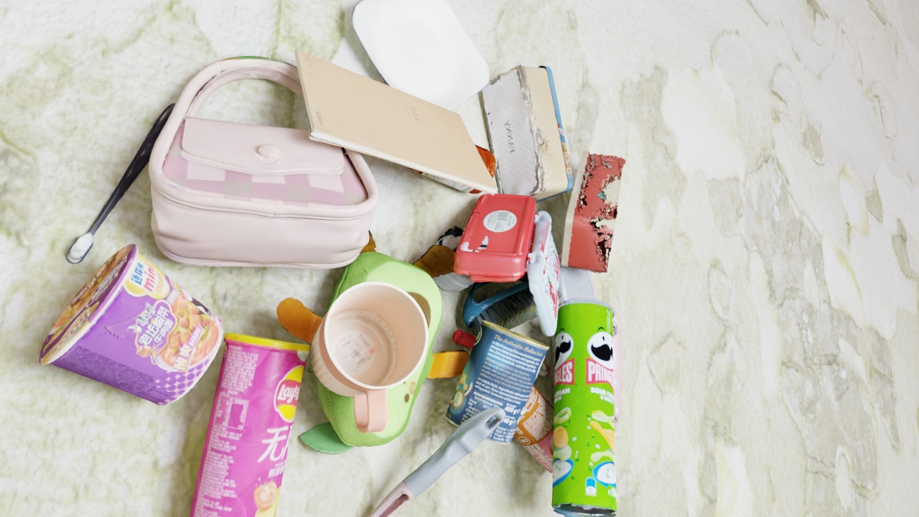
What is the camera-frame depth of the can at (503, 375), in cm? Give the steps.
Edge pixels: (530, 339), (488, 439)
True size across the line of sight ~ 11.4 cm
Size in the image = sqrt((530 - 488)**2 + (439 - 339)**2) = 108 px
Focal length ~ 660 px
Distance = focal length * true size / size in the image = 660 * 11.4 / 108 = 69.7 cm
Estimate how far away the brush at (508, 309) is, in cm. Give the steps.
Edge pixels: (462, 320), (545, 308)
True size across the line of sight ~ 10.2 cm
Size in the image = sqrt((545 - 462)**2 + (320 - 308)**2) = 84 px
Distance = focal length * true size / size in the image = 660 * 10.2 / 84 = 80.1 cm
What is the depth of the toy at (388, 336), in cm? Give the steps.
Edge pixels: (370, 237), (369, 447)
True size across the line of sight ~ 21.2 cm
Size in the image = sqrt((370 - 369)**2 + (447 - 237)**2) = 210 px
Distance = focal length * true size / size in the image = 660 * 21.2 / 210 = 66.6 cm
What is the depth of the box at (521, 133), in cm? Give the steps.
Edge pixels: (514, 67), (539, 200)
True size across the line of sight ~ 17.5 cm
Size in the image = sqrt((539 - 514)**2 + (200 - 67)**2) = 135 px
Distance = focal length * true size / size in the image = 660 * 17.5 / 135 = 85.6 cm
